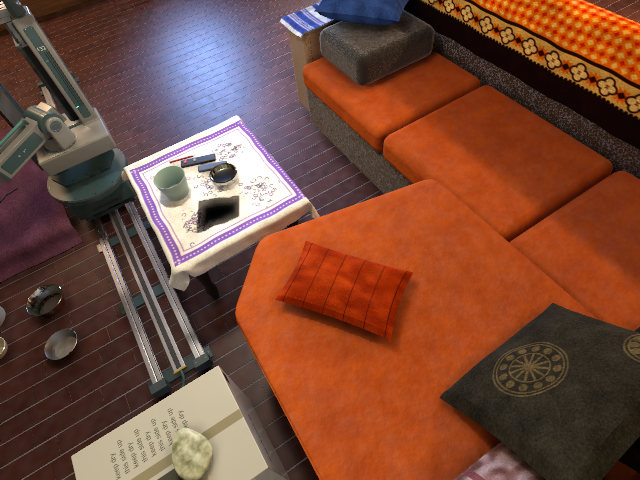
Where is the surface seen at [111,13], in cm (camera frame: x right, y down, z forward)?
(-197.4, -214.4, 387.5)

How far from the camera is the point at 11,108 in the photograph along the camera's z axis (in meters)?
1.929

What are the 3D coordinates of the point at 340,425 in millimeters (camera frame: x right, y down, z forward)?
(61, 553, 1220)

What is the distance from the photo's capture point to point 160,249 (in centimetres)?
222.4

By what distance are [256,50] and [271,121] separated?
0.905 m

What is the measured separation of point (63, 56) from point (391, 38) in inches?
117.01

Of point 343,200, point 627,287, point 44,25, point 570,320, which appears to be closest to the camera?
point 570,320

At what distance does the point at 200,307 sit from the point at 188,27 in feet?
9.084

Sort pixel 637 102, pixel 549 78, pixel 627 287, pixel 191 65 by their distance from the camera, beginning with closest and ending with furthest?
pixel 627 287, pixel 637 102, pixel 549 78, pixel 191 65

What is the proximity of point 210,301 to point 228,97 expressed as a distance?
1634 millimetres

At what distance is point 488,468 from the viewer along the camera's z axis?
1044 mm

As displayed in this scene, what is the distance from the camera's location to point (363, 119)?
2.019 meters

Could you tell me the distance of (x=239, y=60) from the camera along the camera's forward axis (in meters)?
3.216

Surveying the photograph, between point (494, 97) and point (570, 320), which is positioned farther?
point (494, 97)

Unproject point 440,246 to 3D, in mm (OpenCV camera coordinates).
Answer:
(455, 25, 1546)

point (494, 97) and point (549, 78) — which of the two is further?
point (494, 97)

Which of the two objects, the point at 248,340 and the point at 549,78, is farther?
the point at 549,78

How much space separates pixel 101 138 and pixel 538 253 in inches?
80.46

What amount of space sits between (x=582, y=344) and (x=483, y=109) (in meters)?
1.259

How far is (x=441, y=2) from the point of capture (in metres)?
2.093

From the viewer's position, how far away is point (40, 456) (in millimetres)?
1672

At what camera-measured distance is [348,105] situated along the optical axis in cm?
208.8

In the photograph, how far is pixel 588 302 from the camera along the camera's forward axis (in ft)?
4.491
